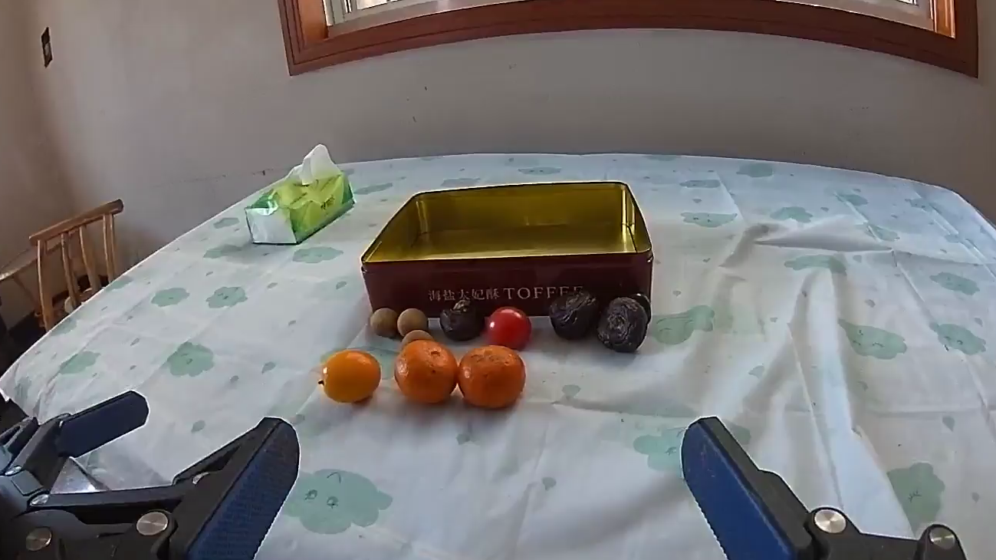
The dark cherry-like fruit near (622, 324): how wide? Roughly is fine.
3 cm.
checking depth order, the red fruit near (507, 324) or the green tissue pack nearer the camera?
The red fruit.
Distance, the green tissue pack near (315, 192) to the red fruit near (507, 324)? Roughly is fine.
40 cm.
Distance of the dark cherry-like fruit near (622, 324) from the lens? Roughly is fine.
31 cm.
